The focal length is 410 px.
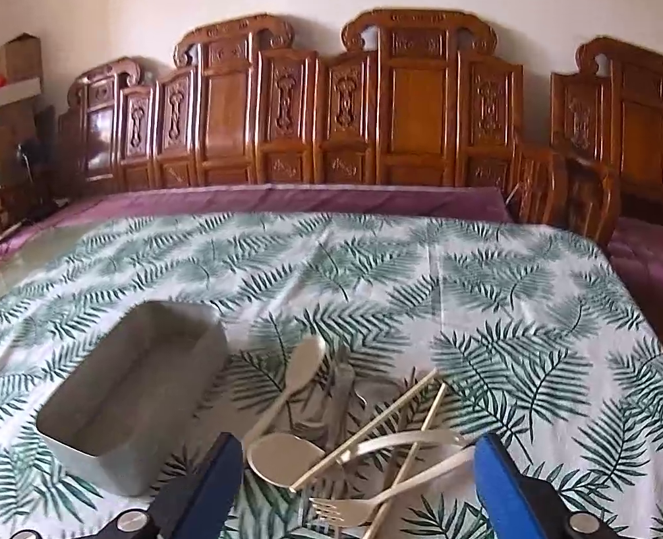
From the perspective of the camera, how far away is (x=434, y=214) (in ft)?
3.506

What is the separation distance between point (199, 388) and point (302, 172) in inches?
46.20

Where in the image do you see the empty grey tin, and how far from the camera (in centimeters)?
[134,392], 37.6 centimeters

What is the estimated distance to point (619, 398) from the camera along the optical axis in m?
0.319

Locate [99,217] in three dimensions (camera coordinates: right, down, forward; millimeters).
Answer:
(-884, -231, 1374)

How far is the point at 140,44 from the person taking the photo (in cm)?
148.2

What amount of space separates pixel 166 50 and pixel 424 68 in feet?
3.511

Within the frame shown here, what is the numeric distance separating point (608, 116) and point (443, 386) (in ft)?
4.197

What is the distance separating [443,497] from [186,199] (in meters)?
1.339

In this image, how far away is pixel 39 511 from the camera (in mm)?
240

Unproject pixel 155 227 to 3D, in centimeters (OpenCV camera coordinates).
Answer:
(-37.8, -10.0, 82.1)

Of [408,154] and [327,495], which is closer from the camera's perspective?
[327,495]

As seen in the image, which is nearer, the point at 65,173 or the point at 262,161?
the point at 262,161

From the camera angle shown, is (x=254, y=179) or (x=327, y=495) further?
(x=254, y=179)

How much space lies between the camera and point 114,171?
1.649m

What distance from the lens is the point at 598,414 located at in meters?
0.307

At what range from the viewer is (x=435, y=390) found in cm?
35.9

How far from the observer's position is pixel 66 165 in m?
1.732
